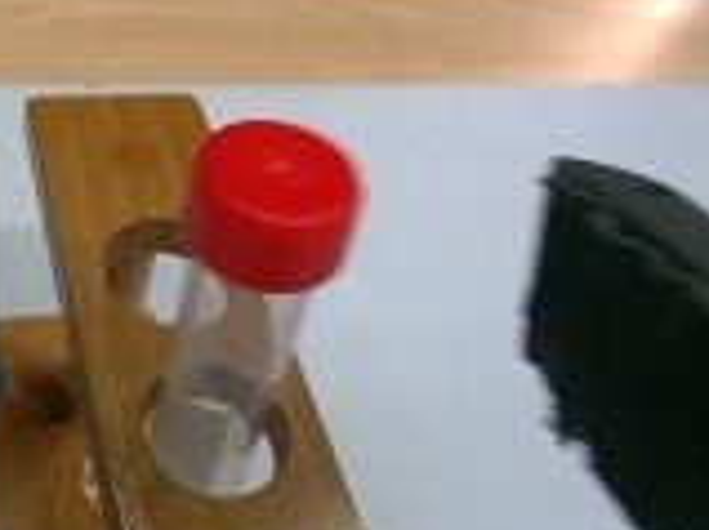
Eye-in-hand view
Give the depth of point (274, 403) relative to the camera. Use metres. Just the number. 0.15
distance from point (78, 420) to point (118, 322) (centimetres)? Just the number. 7
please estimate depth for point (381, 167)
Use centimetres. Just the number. 33
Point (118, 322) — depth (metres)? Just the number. 0.15
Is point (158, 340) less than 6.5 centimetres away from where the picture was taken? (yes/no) No
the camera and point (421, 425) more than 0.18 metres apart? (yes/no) Yes
